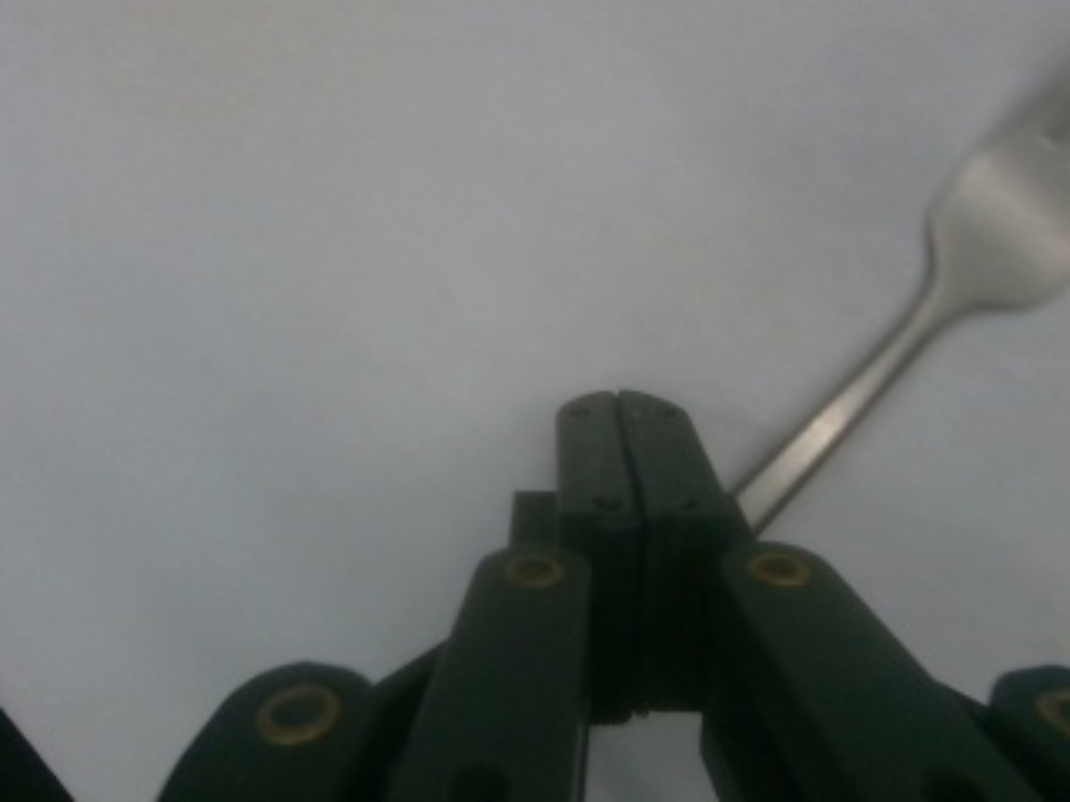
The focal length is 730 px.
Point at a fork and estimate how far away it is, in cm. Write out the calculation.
Pixel: (1064, 178)
Edges: (939, 190), (1036, 301)
Apparent size = √((1036 - 939)² + (301 - 190)²) = 147 px
Physical size ≈ 2.2 cm
Distance = focal length × physical size / apparent size = 730 × 2.2 / 147 = 10.9 cm
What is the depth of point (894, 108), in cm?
11.4
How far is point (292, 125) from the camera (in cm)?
12.0
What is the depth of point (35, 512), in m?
0.12
